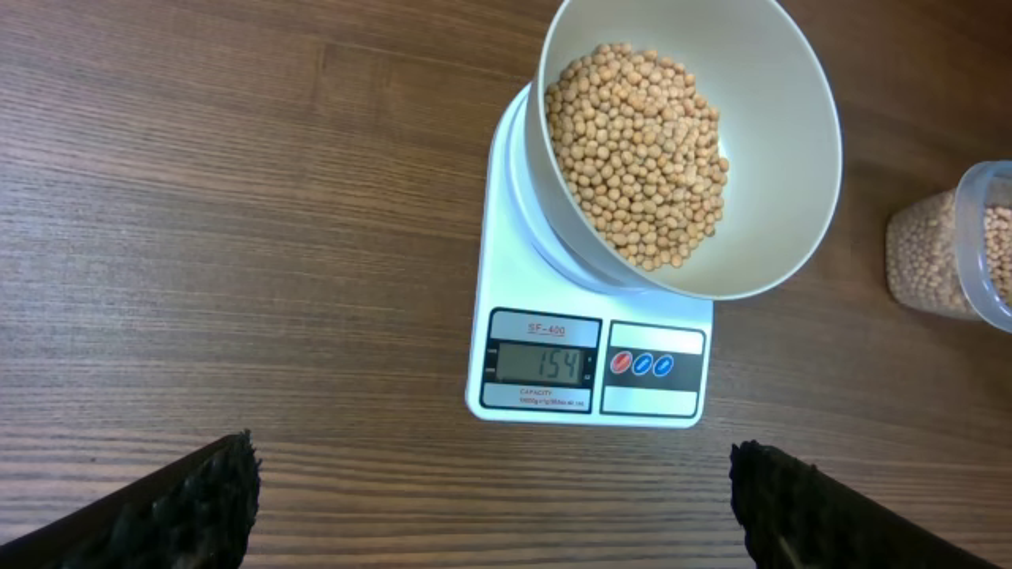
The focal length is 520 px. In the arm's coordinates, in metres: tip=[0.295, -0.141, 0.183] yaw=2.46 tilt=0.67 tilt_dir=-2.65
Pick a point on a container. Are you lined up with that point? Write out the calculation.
Container: pixel (946, 267)
Spot straight below the gripper: (401, 398)
Gap right in the image ~ 0.359 m
Gap up in the image ~ 0.086 m
Image right, in the arm's axes = (cos(yaw), sin(yaw)) = (cos(2.46), sin(2.46)) = (-0.777, 0.630)
Image up, in the arm's axes = (-sin(yaw), cos(yaw)) = (-0.630, -0.777)
Move = gap right * image right + gap up * image up = 0.359 * (-0.777, 0.630) + 0.086 * (-0.630, -0.777) = (-0.333, 0.159) m
Target = tip + move = (0.295, -0.141) + (-0.333, 0.159) = (-0.038, 0.018) m
Length of the move = sqrt((-0.333)**2 + 0.159**2) = 0.369 m
Lined up (within 0.02 m)? 0.369 >= 0.02, so no
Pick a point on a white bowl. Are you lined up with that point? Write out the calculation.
White bowl: pixel (736, 40)
Spot straight below the gripper: (401, 398)
Gap right in the image ~ 0.163 m
Gap up in the image ~ 0.194 m
Image right, in the arm's axes = (cos(yaw), sin(yaw)) = (cos(2.46), sin(2.46)) = (-0.777, 0.630)
Image up, in the arm's axes = (-sin(yaw), cos(yaw)) = (-0.630, -0.777)
Move = gap right * image right + gap up * image up = 0.163 * (-0.777, 0.630) + 0.194 * (-0.630, -0.777) = (-0.249, -0.048) m
Target = tip + move = (0.295, -0.141) + (-0.249, -0.048) = (0.046, -0.189) m
Length of the move = sqrt((-0.249)**2 + (-0.048)**2) = 0.254 m
Lined up (within 0.02 m)? 0.254 >= 0.02, so no
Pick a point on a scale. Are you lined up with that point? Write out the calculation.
Scale: pixel (589, 345)
Spot straight below the gripper: (401, 398)
Gap right in the image ~ 0.103 m
Gap up in the image ~ 0.030 m
Image right, in the arm's axes = (cos(yaw), sin(yaw)) = (cos(2.46), sin(2.46)) = (-0.777, 0.630)
Image up, in the arm's axes = (-sin(yaw), cos(yaw)) = (-0.630, -0.777)
Move = gap right * image right + gap up * image up = 0.103 * (-0.777, 0.630) + 0.030 * (-0.630, -0.777) = (-0.099, 0.042) m
Target = tip + move = (0.295, -0.141) + (-0.099, 0.042) = (0.196, -0.099) m
Length of the move = sqrt((-0.099)**2 + 0.042**2) = 0.108 m
Lined up (within 0.02 m)? 0.108 >= 0.02, so no
